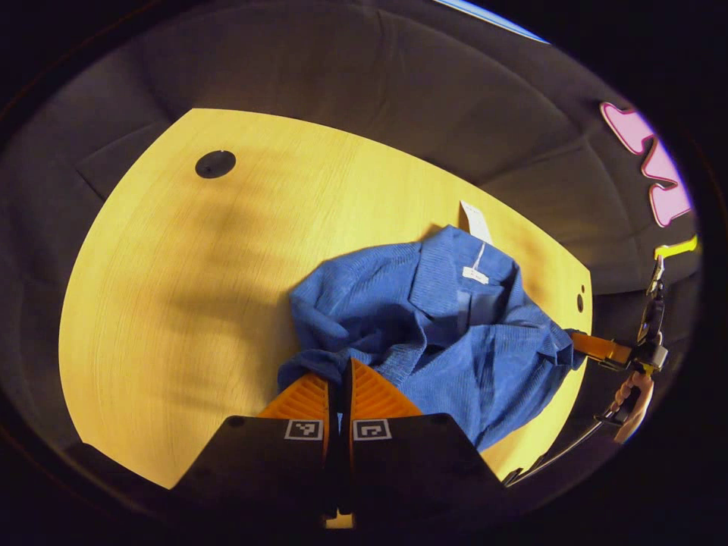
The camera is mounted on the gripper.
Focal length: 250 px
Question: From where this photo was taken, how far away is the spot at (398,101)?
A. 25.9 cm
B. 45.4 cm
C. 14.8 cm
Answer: A. 25.9 cm

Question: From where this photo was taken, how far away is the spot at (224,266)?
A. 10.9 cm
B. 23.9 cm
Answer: B. 23.9 cm

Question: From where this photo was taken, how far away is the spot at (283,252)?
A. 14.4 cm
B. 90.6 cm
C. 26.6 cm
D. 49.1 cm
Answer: C. 26.6 cm

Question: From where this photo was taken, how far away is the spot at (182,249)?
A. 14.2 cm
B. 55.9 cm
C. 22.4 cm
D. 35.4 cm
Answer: C. 22.4 cm

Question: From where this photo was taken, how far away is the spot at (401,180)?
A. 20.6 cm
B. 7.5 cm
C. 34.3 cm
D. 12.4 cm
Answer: C. 34.3 cm

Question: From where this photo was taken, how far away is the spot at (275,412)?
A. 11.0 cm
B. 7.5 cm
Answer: B. 7.5 cm

